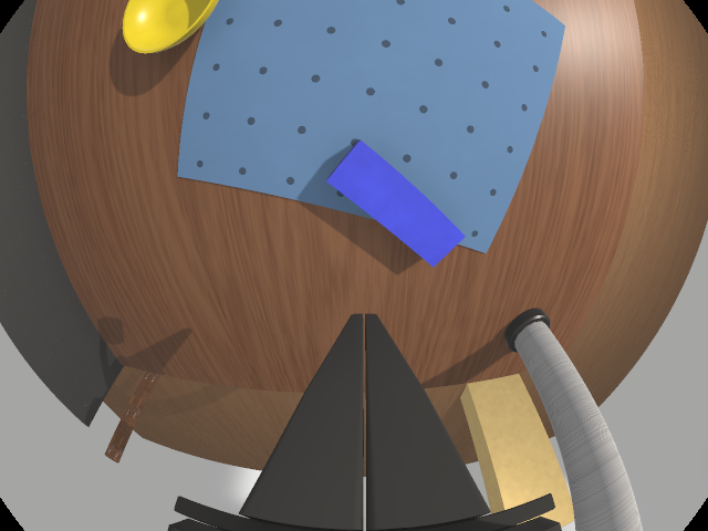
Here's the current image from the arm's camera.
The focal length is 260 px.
How far away does the spot at pixel <266, 195> sit from the point where this was shot? Measure in cm. Just the number.
27.8
Quick one: the spot at pixel <476, 353> or the block at <395, 202>, which is farther out from the camera?
spot at pixel <476, 353>
How far from the camera would you say the spot at pixel <415, 90> is? Measure in cm. Just the number.
22.0
Taking depth into account, what's the distance between the block at <395, 202> and the spot at pixel <415, 90>? Measure in cm. Just the number.
12.2
If I'm looking through this camera, how far away is the spot at pixel <209, 232>? Measure in cm. Just the number.
29.9
